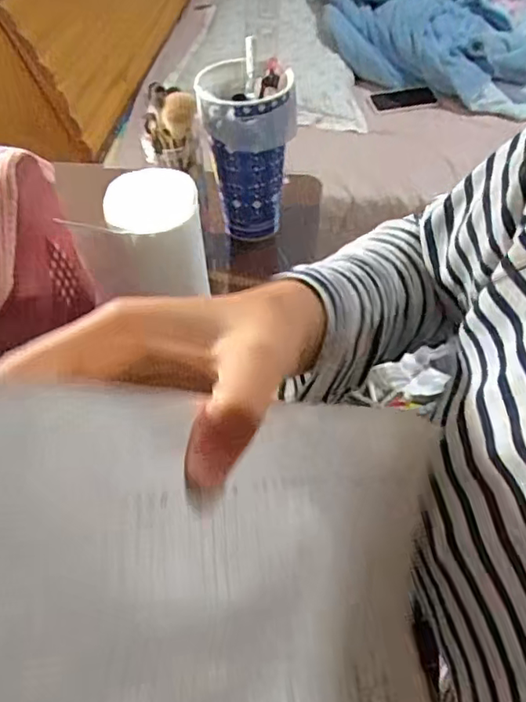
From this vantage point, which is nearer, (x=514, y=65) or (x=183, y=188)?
(x=183, y=188)

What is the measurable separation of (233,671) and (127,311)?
0.131 m

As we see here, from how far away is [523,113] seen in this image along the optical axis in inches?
53.12

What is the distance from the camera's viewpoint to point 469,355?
1.011 feet

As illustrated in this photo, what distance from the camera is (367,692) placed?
0.257 m

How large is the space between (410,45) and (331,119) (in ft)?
0.997

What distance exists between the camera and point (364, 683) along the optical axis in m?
0.258

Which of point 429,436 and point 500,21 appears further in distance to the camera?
point 500,21

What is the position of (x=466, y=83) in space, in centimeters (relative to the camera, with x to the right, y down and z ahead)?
(48.1, -63.4, 135.7)

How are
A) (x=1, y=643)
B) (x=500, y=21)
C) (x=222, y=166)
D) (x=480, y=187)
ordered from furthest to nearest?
1. (x=500, y=21)
2. (x=222, y=166)
3. (x=480, y=187)
4. (x=1, y=643)

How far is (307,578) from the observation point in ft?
0.789

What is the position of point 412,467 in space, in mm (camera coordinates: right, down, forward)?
(70, 54, 282)

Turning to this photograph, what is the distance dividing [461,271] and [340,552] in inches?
7.34

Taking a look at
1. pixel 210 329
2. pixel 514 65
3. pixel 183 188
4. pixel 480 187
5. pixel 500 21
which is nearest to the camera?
pixel 210 329

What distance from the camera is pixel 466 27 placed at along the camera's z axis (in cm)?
138.8

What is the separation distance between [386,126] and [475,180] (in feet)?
3.681

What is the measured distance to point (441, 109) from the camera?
4.475ft

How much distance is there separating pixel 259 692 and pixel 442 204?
28.2 centimetres

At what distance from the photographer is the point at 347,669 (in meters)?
0.253

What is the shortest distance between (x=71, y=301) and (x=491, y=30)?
54.67 inches

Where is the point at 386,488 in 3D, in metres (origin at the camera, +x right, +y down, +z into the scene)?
(0.057, 0.063, 0.277)

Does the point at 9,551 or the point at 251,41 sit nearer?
the point at 9,551

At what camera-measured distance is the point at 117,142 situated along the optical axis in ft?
4.009
